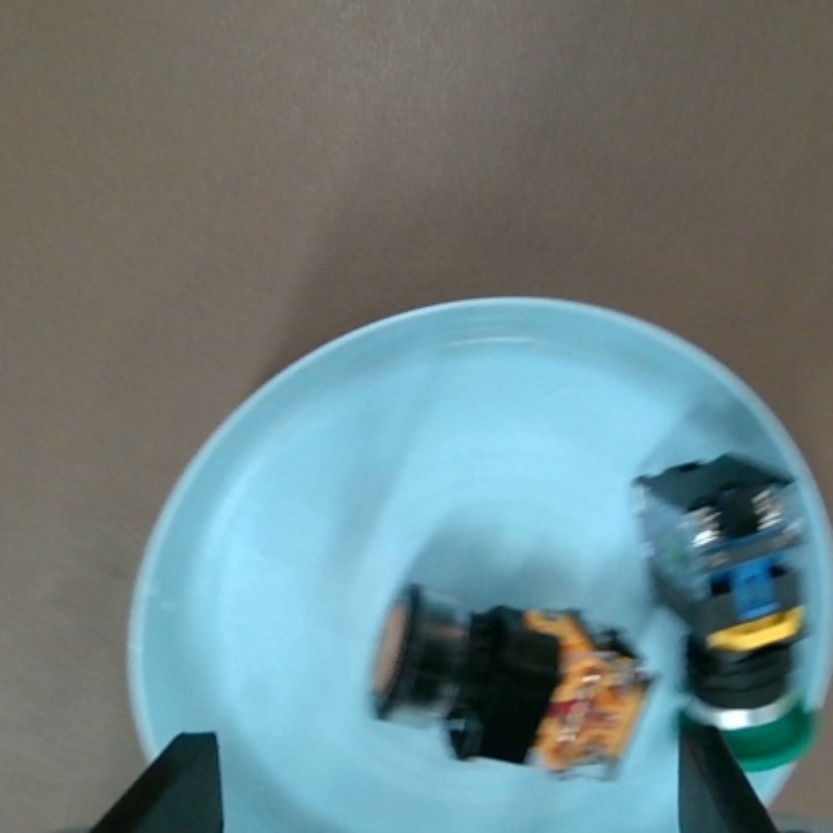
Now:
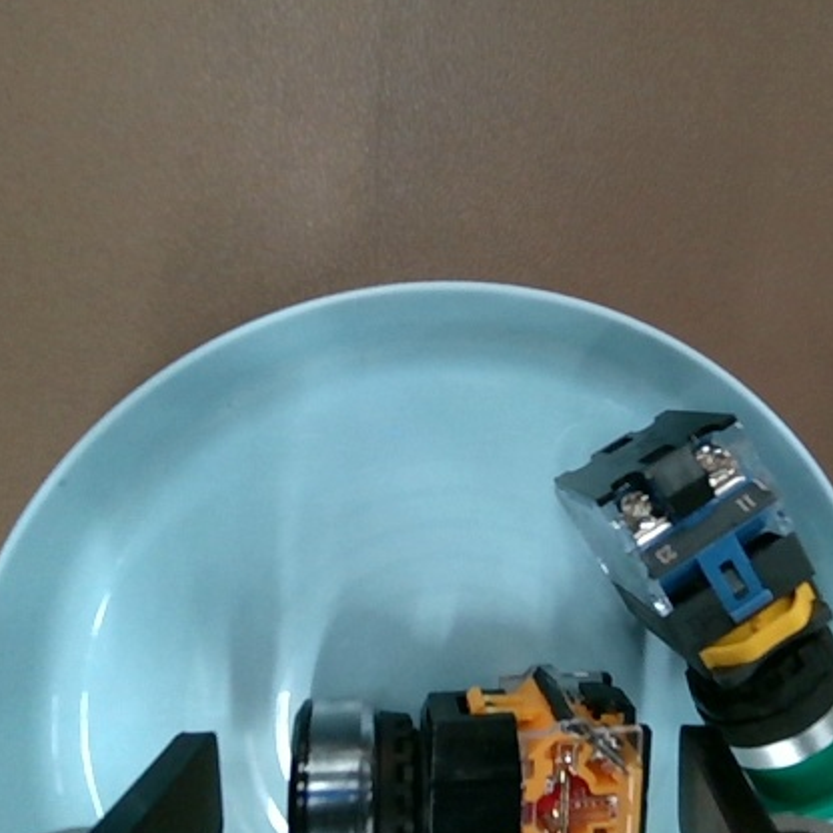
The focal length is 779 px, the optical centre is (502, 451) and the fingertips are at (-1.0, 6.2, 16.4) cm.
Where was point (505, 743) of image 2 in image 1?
[552, 656]
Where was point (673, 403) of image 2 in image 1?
[739, 446]
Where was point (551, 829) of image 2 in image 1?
[567, 726]
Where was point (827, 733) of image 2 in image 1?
[771, 715]
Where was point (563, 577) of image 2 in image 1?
[614, 547]
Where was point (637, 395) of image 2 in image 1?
[713, 432]
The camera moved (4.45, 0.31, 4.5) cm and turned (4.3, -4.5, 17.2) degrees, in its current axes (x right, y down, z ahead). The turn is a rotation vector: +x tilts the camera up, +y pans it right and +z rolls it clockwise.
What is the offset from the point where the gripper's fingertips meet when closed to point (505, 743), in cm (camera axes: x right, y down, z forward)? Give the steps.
In image 1: (552, 656)
Lens distortion: small
Corrected for the turn = (552, 656) rotated by (-4.3, 4.5, -17.2) degrees = (684, 687)
Parallax in x = 684 - 505 = 179 px
Pixels from centre = 684 - 502 = 182 px
Depth = (focal length · move right - pixels from centre · move ahead) / parallax = (779 · 4.45 - 182 · 4.5) / 179 = (3466.55 - 819) / 179 = 2647.55 / 179 = 14.8 cm
Right of the camera = (x - centre x) · depth / focal length = (505 - 502) · 14.8 / 779 = 0.1 cm
Down from the camera = (y - centre y) · depth / focal length = (743 - 451) · 14.8 / 779 = 5.5 cm
From the fingertips = (right, down, depth) - fingertips = (0.1, 5.5, 14.8) - (-1.0, 6.2, 16.4) = (1.1, -0.7, -1.6) cm
Between the fingers? yes
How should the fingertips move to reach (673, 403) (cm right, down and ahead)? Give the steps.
In image 1: (739, 446)
Lens distortion: small
Corrected for the turn = (739, 446) rotated by (-4.3, 4.5, -17.2) degrees = (803, 423)
Parallax in x = 803 - 673 = 130 px
Pixels from centre = 803 - 502 = 301 px
Depth = (focal length · move right - pixels from centre · move ahead) / parallax = (779 · 4.45 - 301 · 4.5) / 130 = (3466.55 - 1354.5) / 130 = 2112.05 / 130 = 16.2 cm
Right of the camera = (x - centre x) · depth / focal length = (673 - 502) · 16.2 / 779 = 3.6 cm
Down from the camera = (y - centre y) · depth / focal length = (403 - 451) · 16.2 / 779 = -1.0 cm
From the fingertips = (right, down, depth) - fingertips = (3.6, -1.0, 16.2) - (-1.0, 6.2, 16.4) = (4.6, -7.2, -0.2) cm
Between the fingers? no
